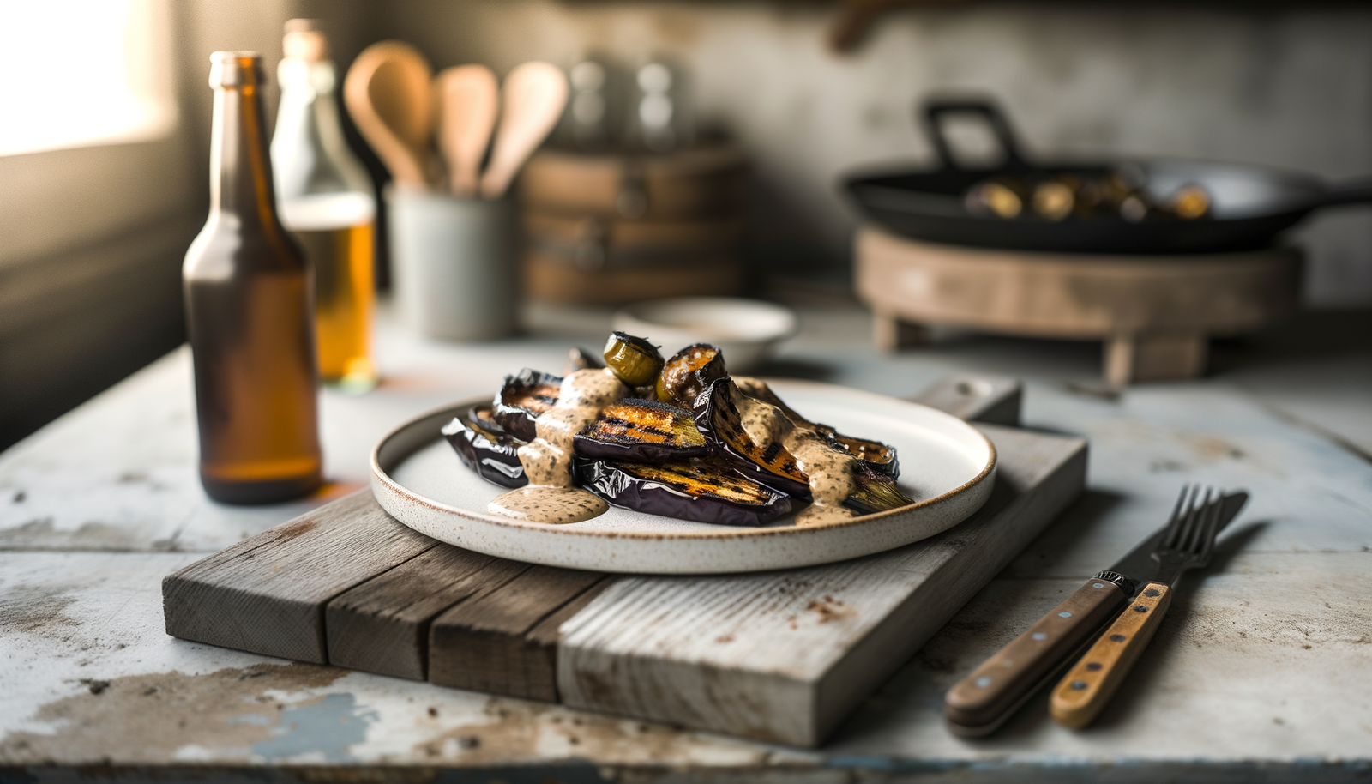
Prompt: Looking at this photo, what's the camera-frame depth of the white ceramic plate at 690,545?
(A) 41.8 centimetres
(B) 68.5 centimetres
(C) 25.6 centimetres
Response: (B)

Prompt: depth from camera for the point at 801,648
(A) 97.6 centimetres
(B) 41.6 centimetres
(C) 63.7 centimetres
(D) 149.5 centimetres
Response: (C)

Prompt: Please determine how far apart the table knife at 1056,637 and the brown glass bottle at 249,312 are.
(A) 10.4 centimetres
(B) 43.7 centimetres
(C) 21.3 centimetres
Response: (B)

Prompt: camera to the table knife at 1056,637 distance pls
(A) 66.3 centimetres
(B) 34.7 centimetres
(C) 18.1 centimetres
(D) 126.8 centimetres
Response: (A)

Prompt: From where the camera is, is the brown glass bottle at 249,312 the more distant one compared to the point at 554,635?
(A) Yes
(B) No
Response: (A)

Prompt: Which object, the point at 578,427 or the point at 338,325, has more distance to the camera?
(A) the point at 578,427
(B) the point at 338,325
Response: (B)

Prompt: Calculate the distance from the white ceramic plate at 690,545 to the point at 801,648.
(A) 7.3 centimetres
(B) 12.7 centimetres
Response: (A)

